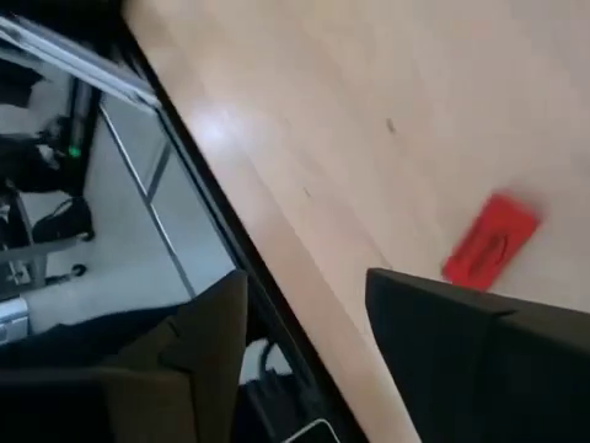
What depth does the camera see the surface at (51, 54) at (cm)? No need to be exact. 34
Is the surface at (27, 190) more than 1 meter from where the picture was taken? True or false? False.
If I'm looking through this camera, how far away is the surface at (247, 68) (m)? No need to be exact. 0.27
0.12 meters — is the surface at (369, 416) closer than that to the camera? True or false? False.
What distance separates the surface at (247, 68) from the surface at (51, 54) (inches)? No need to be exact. 8
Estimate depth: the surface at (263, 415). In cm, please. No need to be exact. 25
